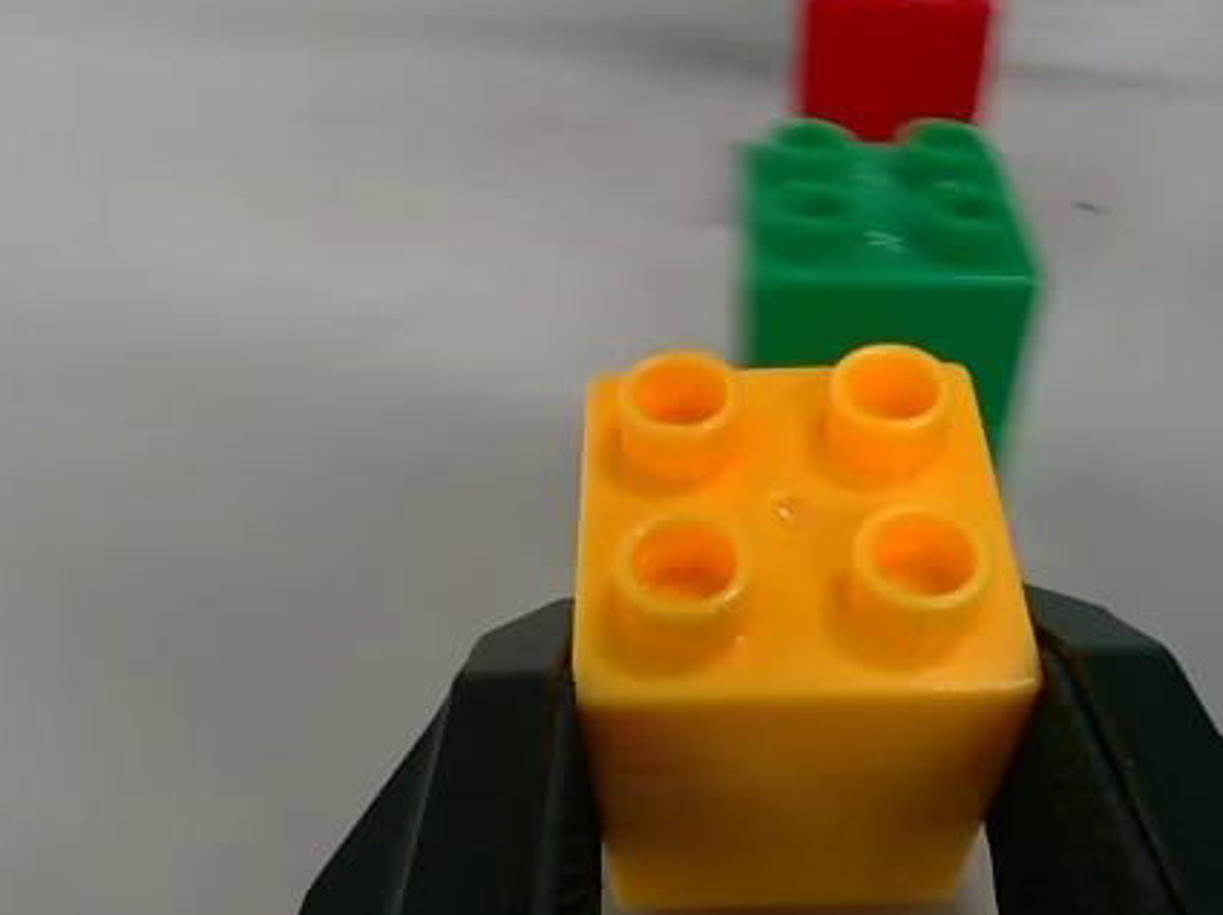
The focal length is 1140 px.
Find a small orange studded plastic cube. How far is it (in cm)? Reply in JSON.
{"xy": [804, 666], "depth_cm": 7.7}
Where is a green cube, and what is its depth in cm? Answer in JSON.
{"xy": [873, 243], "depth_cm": 12.4}
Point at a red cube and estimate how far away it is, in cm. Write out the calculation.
Location: (893, 50)
Endpoints: (802, 20), (991, 35)
Apparent size = √((991 − 802)² + (35 − 20)²) = 190 px
Actual size ≈ 3.1 cm
Depth = focal length × actual size / apparent size = 1140 × 3.1 / 190 = 18.6 cm
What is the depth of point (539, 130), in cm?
21.4
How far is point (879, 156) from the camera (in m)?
0.14
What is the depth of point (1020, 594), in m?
0.08
